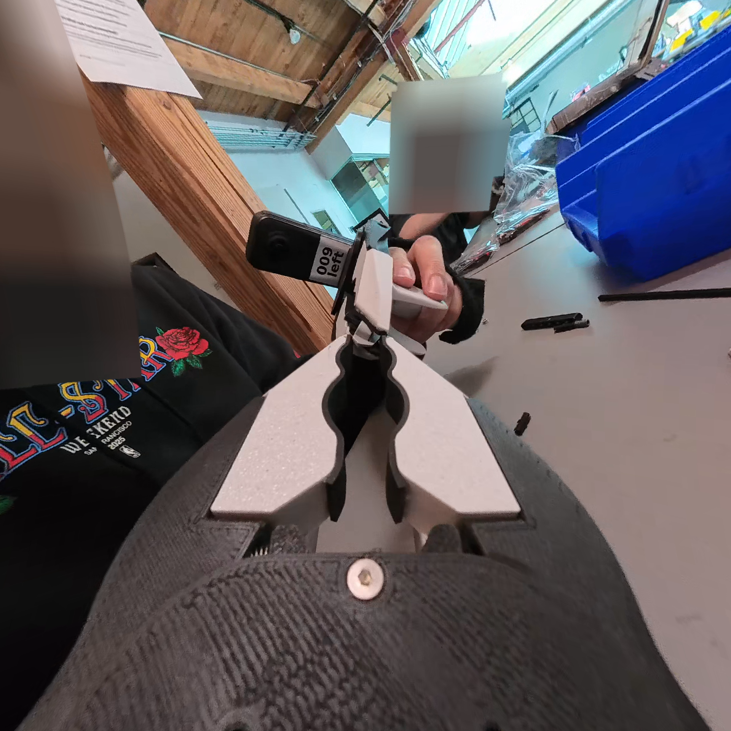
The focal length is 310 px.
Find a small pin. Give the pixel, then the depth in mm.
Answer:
(522, 423), 198 mm

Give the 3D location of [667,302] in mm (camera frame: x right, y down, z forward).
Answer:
(210, -44, 214)

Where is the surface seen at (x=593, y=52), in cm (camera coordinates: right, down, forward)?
(295.5, -404.9, 397.0)

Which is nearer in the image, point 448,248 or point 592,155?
point 592,155

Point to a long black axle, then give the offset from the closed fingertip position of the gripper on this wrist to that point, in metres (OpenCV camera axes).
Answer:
(664, 294), offset (0.211, -0.036, 0.064)

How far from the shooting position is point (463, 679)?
0.040 m

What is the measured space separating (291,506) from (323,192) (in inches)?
219.57

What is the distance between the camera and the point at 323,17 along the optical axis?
3.526 m

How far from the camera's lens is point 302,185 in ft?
14.855

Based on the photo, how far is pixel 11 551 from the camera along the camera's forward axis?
18.9 cm

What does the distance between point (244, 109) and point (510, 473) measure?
5232 mm

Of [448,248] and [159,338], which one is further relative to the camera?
[448,248]

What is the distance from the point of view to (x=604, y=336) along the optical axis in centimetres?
22.6

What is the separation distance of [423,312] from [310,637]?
0.213m

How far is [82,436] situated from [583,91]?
5596 mm

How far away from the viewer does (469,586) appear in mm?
49

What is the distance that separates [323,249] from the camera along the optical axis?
262 millimetres

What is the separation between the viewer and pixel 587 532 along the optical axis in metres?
0.060

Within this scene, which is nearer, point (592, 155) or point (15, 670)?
point (15, 670)
